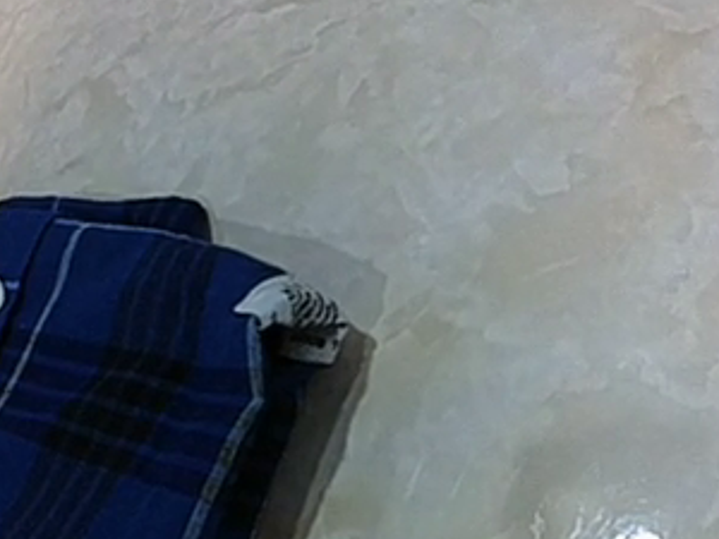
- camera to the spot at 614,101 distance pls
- about 241 mm
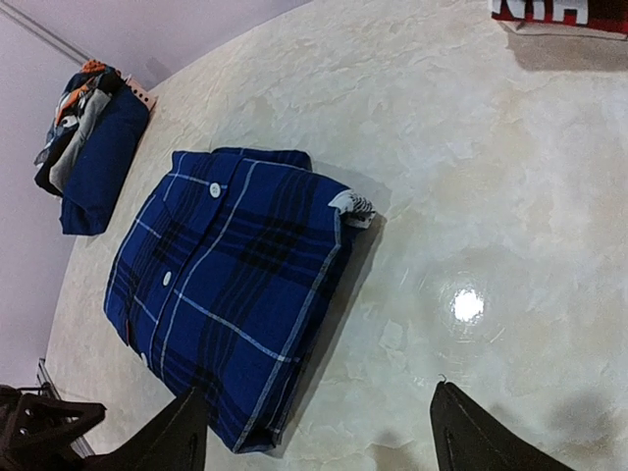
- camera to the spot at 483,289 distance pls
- about 170 mm
